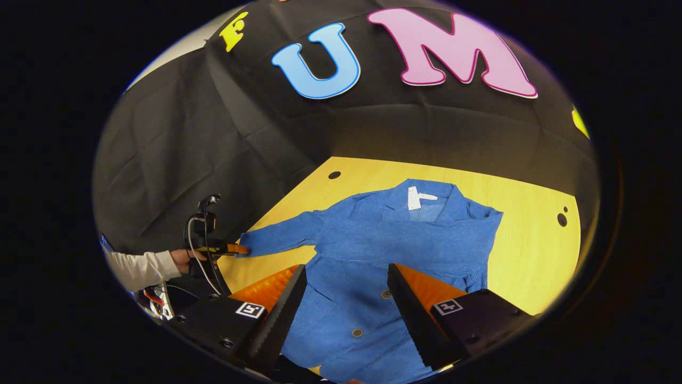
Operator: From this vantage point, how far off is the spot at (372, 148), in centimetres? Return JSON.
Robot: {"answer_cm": 64.4}
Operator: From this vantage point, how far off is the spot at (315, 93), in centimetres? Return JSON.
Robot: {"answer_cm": 51.3}
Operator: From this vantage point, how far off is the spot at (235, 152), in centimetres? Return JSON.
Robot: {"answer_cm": 77.9}
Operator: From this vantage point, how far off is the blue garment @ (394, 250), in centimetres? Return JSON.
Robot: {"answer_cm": 32.8}
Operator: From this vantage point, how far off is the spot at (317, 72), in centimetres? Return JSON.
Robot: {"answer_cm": 42.6}
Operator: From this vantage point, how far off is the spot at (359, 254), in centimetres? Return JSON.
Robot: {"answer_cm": 35.4}
